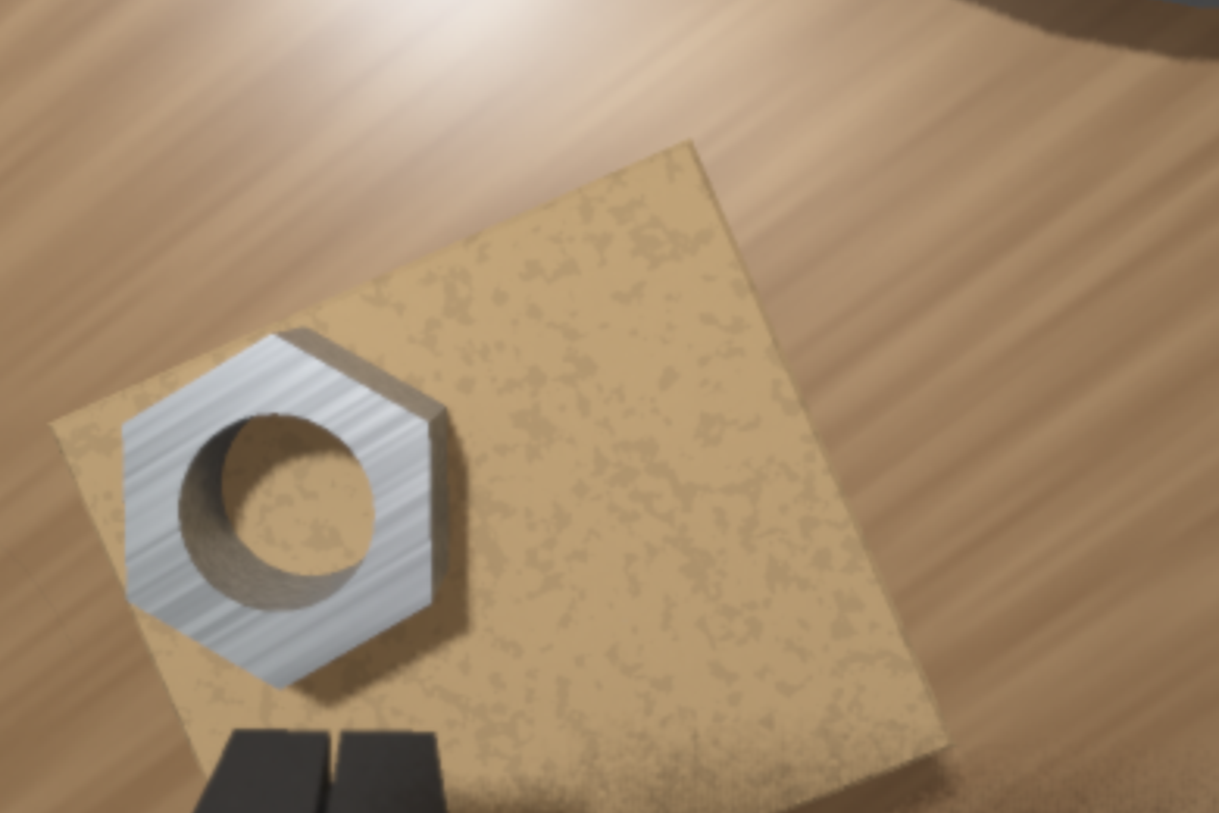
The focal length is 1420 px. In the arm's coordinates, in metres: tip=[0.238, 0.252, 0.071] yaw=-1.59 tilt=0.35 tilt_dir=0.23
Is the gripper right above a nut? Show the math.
Nut: pixel (201, 539)
Where the gripper would land: (424, 601)
Gap right in the image: about -0.023 m
Gap up in the image: about 0.009 m
Image right, in the arm's axes = (cos(yaw), sin(yaw)) = (cos(-1.59), sin(-1.59)) = (-0.019, -1.000)
Image up, in the arm's axes = (-sin(yaw), cos(yaw)) = (1.000, -0.019)
Move = gap right * image right + gap up * image up = -0.023 * (-0.019, -1.000) + 0.009 * (1.000, -0.019) = (0.009, 0.023) m
Goal = tip + move = (0.238, 0.252) + (0.009, 0.023) = (0.247, 0.275) m
Length of the move = sqrt(0.009^2 + 0.023^2) = 0.025 m
Lined up (within 0.02 m)? 0.025 >= 0.02, so no
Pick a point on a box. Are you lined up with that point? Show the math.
Box: pixel (589, 548)
Where the gripper would land: (424, 601)
Gap right in the image: about 0.019 m
Gap up in the image: about 0.006 m
Image right, in the arm's axes = (cos(yaw), sin(yaw)) = (cos(-1.59), sin(-1.59)) = (-0.019, -1.000)
Image up, in the arm's axes = (-sin(yaw), cos(yaw)) = (1.000, -0.019)
Move = gap right * image right + gap up * image up = 0.019 * (-0.019, -1.000) + 0.006 * (1.000, -0.019) = (0.006, -0.019) m
Goal = tip + move = (0.238, 0.252) + (0.006, -0.019) = (0.244, 0.233) m
Length of the move = sqrt(0.006^2 + (-0.019)^2) = 0.01992 m
Lined up (within 0.02 m)? 0.01992 < 0.02, so yes
